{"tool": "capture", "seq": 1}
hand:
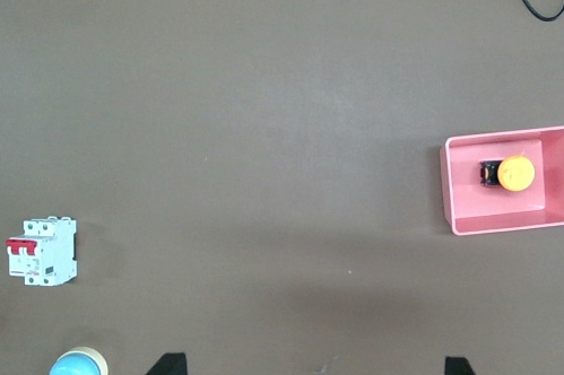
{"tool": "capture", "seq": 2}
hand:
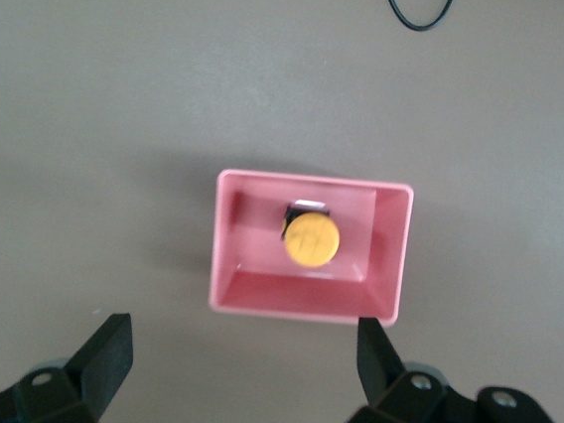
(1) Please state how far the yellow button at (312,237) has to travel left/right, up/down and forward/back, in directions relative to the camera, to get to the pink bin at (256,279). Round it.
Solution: 4 centimeters to the left, 5 centimeters down, 7 centimeters forward
